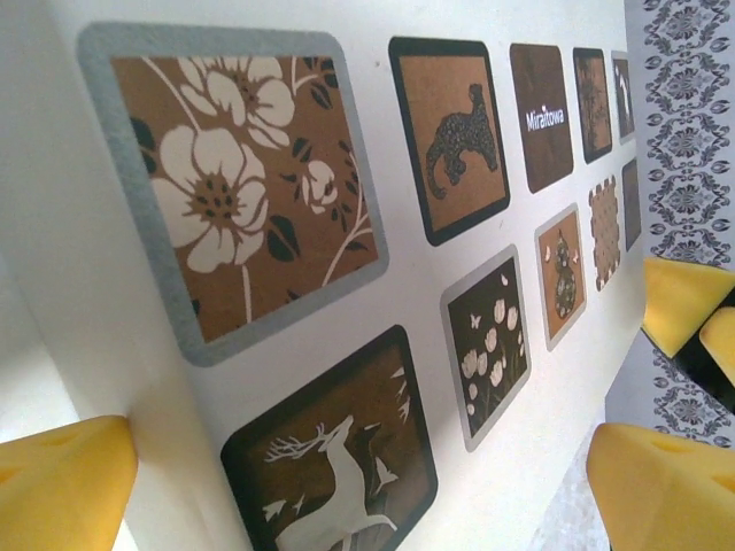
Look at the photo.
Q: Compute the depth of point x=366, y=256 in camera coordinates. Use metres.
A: Approximately 0.092 m.
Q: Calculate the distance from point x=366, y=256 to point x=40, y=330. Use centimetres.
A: Approximately 8.0 cm.
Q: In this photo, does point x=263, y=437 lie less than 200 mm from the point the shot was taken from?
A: Yep.
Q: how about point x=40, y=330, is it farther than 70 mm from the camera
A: Yep.
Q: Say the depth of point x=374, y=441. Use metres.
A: Approximately 0.093 m.
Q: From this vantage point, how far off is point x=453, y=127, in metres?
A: Approximately 0.113 m.
